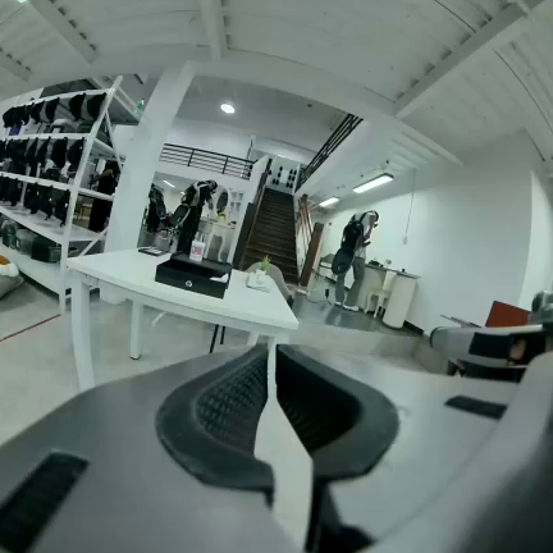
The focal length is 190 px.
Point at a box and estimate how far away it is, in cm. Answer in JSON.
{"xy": [193, 275], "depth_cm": 59.7}
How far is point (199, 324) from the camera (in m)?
1.806
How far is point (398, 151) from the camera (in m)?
2.610
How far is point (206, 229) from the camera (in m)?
3.737
